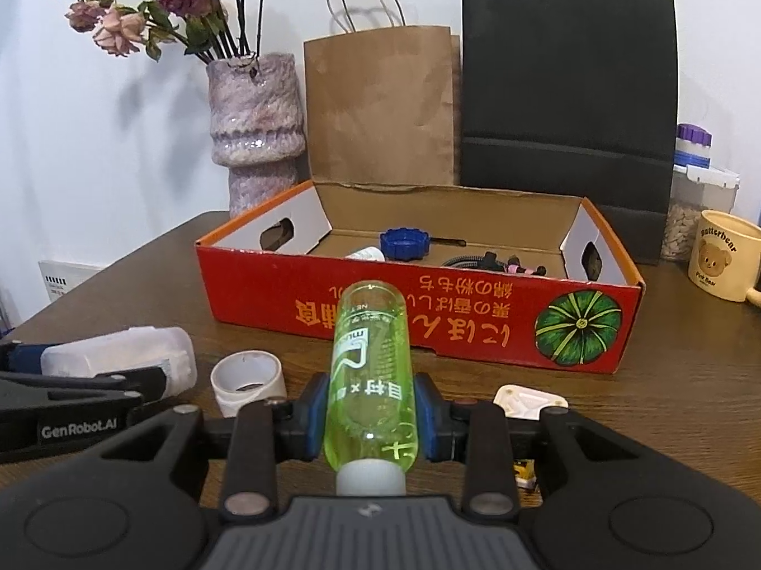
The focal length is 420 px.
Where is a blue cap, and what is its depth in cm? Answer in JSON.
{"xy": [399, 245], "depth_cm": 43.3}
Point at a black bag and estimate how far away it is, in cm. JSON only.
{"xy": [570, 68], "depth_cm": 36.7}
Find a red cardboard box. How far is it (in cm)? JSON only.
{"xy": [275, 270], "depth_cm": 29.3}
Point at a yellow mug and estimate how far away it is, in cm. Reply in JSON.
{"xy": [722, 267], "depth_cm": 32.6}
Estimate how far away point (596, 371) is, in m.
0.26
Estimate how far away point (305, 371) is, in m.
0.28
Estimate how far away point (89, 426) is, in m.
0.12
